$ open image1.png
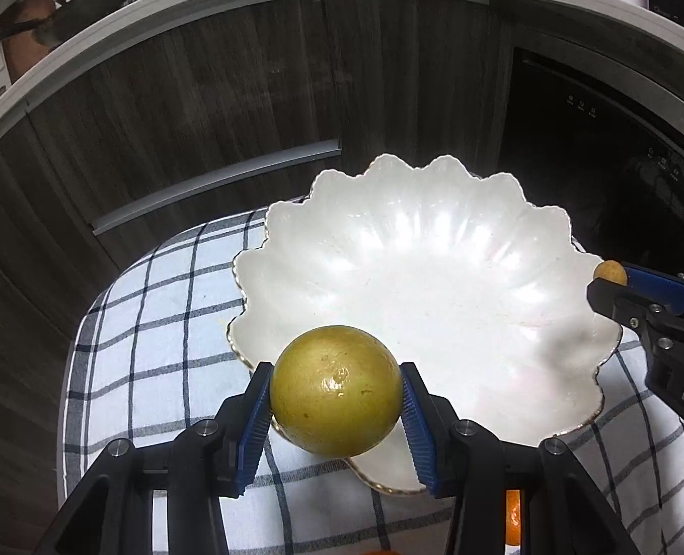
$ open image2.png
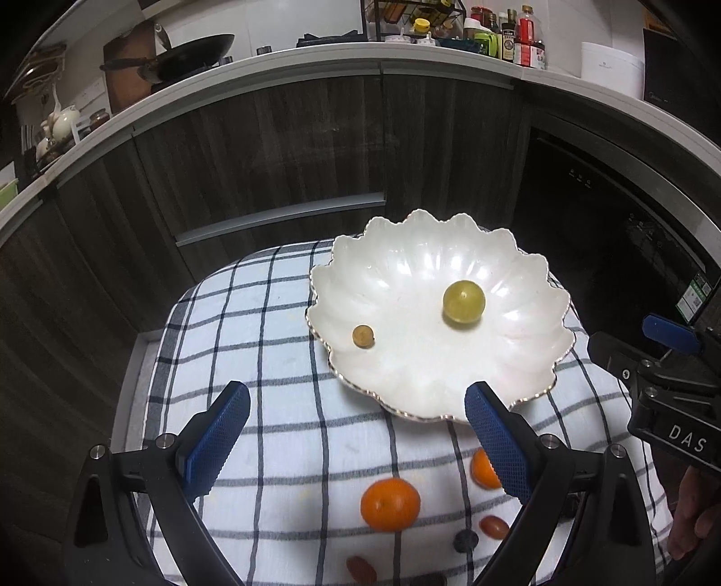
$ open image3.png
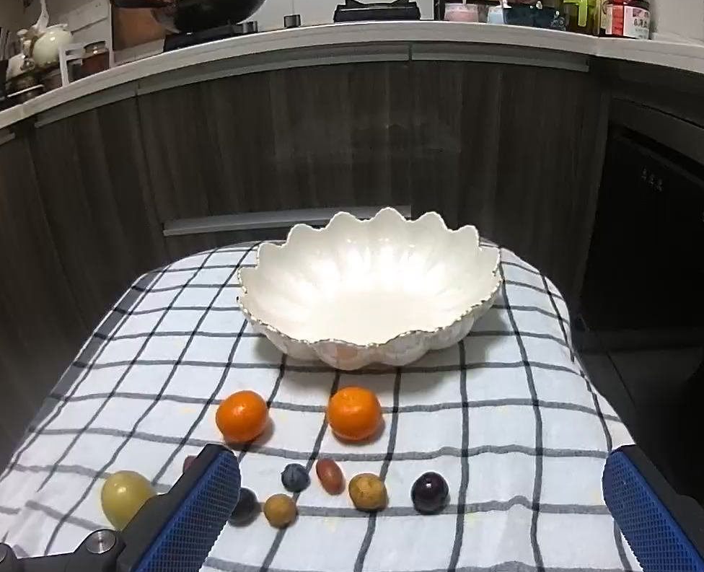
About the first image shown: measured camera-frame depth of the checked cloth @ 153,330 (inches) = 10.1
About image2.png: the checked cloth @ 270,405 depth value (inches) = 10.1
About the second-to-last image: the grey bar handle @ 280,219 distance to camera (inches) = 25.9
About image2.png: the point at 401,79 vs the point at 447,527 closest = point at 447,527
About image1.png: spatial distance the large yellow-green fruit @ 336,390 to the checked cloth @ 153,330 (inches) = 9.9
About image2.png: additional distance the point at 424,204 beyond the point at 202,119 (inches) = 10.9
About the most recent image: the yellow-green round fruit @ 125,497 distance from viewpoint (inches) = 10.4
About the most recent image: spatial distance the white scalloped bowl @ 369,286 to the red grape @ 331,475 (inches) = 11.4
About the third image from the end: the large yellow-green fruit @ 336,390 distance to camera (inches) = 3.3
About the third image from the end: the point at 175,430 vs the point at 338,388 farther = point at 175,430
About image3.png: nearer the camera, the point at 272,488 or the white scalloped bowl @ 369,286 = point at 272,488
